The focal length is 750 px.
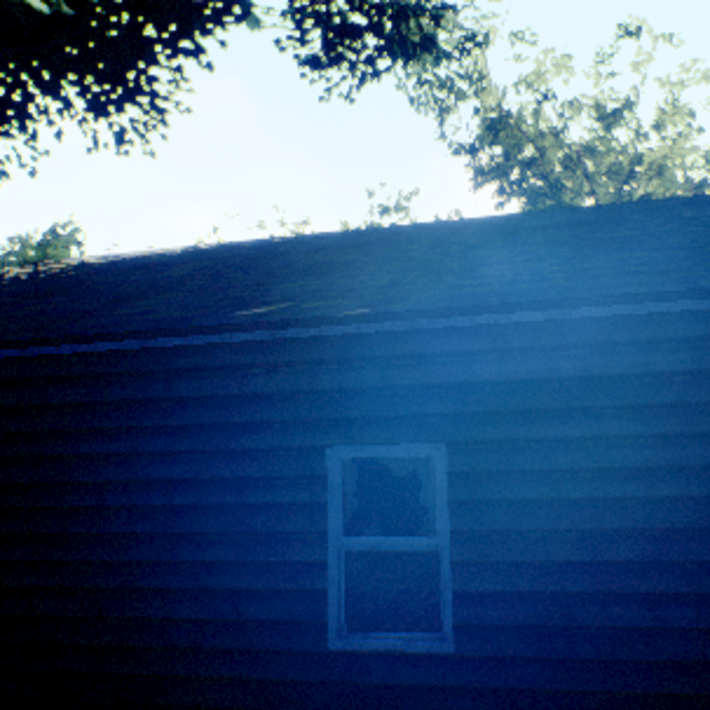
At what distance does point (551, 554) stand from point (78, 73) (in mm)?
29748

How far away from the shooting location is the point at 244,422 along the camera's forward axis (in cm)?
682

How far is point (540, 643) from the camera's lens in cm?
579

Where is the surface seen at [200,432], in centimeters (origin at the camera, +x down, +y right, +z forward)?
(65, -132, 697)

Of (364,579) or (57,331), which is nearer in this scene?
(57,331)

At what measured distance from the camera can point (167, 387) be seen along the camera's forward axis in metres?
7.13

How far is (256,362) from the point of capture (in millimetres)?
6823

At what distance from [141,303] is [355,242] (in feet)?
12.5

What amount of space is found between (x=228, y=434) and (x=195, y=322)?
153cm

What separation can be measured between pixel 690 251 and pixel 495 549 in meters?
2.81

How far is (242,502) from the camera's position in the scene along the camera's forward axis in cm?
678

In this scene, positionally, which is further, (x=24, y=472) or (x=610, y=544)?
(x=24, y=472)

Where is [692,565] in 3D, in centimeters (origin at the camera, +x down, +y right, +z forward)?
(156, 250, 541)

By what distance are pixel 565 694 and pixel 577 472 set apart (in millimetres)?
1632

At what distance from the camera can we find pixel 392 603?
11.8 metres

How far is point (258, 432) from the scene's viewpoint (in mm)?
6768

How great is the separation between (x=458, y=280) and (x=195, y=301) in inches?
92.3

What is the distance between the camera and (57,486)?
24.5ft

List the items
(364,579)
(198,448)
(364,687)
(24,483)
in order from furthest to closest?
(364,579) > (24,483) > (198,448) > (364,687)

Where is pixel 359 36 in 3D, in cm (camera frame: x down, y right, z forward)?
(-1302, 21, 2982)

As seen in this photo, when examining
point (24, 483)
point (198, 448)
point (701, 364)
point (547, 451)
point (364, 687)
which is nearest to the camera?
point (701, 364)

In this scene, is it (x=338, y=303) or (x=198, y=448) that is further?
(x=198, y=448)

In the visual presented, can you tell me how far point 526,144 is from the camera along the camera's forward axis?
29.3m
